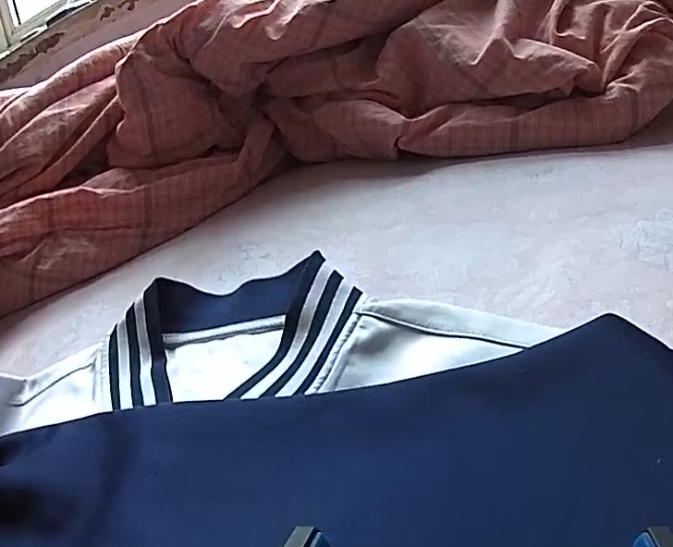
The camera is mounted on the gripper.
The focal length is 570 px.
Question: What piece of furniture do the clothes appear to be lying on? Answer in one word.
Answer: Bed

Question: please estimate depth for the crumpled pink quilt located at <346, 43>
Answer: 57.5cm

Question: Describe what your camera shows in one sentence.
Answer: A white garment with a navy and white striped collar lies partly under dark blue fabric on a pale sheet, with a rumpled pink cover behind it.

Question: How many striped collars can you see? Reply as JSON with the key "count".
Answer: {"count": 1}

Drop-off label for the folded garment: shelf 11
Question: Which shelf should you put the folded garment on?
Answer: Shelf 11

